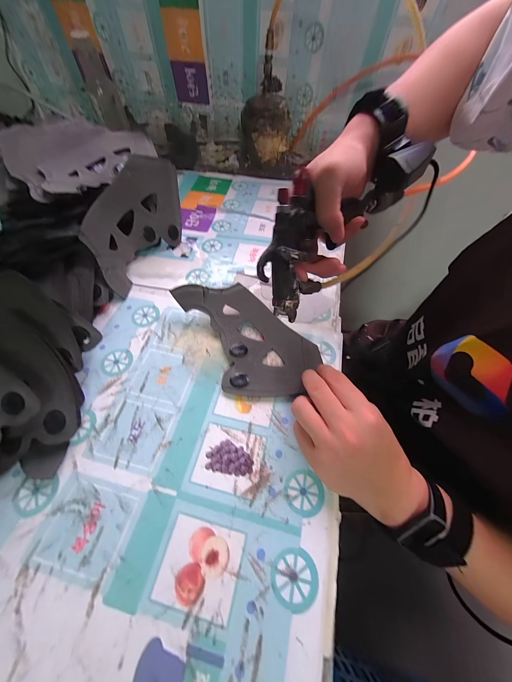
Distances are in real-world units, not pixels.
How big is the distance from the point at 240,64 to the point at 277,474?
2.752 feet

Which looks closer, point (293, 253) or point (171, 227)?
point (293, 253)

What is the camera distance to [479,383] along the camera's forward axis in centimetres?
21.1

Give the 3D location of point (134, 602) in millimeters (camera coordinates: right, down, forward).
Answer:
(-101, 218, 196)

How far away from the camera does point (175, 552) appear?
211 millimetres

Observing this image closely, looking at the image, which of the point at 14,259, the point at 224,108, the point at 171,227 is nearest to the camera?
the point at 14,259

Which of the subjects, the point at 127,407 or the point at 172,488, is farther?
the point at 127,407

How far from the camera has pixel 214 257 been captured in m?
0.421

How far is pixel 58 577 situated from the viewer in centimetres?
20.4

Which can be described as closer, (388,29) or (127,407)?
(127,407)

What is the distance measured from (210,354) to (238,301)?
0.285 ft

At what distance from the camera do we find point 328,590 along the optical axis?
0.201 m

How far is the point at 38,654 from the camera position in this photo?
0.590 feet

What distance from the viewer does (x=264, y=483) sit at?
9.48 inches

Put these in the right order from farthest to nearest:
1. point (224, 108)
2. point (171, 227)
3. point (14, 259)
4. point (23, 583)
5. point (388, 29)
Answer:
1. point (224, 108)
2. point (388, 29)
3. point (171, 227)
4. point (14, 259)
5. point (23, 583)

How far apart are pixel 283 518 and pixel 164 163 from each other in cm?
50.5

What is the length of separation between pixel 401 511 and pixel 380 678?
2.216 ft

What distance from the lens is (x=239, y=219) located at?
0.482 m

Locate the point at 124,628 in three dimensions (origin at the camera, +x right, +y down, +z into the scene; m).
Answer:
(-0.105, 0.230, 0.188)

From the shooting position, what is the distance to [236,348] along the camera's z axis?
308 millimetres

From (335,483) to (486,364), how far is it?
17.3cm

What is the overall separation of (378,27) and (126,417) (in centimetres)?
86.3

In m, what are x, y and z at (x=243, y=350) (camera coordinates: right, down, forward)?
(-0.016, 0.012, 0.312)
